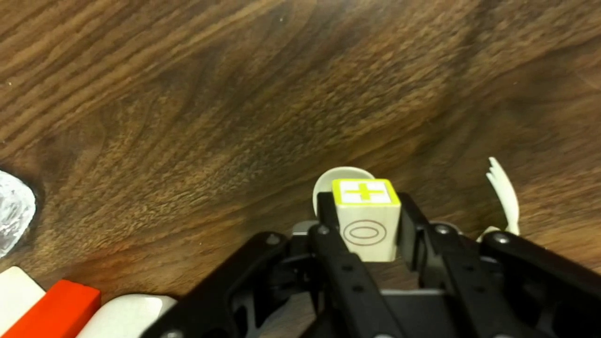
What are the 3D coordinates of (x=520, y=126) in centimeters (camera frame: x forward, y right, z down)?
(17.5, 11.0, -2.3)

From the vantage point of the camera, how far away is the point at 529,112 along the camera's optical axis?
0.172 meters

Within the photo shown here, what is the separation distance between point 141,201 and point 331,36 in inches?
5.84

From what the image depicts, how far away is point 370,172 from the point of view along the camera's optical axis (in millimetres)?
192

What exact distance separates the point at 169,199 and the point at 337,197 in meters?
0.110

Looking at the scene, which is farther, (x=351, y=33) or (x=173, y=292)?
(x=173, y=292)

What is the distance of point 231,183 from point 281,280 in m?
0.097

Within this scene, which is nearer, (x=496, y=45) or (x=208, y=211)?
(x=496, y=45)

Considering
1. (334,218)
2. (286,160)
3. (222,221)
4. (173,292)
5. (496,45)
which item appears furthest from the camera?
(173,292)

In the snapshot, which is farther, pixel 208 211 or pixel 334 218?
pixel 208 211

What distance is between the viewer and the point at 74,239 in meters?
0.230

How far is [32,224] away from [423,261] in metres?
0.244

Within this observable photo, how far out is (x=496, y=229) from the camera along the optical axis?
0.191 meters

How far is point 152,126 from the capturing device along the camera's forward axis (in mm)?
191

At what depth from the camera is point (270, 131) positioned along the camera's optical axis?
187 mm

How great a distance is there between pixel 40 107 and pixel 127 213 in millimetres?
76

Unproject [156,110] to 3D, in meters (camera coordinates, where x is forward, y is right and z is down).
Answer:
(0.187, -0.080, -0.033)

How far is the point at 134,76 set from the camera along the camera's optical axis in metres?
0.181

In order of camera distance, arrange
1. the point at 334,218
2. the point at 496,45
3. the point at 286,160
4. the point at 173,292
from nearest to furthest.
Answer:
the point at 334,218, the point at 496,45, the point at 286,160, the point at 173,292

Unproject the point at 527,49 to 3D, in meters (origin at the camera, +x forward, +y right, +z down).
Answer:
(0.160, 0.104, -0.057)

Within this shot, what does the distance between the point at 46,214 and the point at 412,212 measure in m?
0.226

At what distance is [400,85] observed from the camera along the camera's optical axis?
0.171 m

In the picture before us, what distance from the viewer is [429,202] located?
196mm
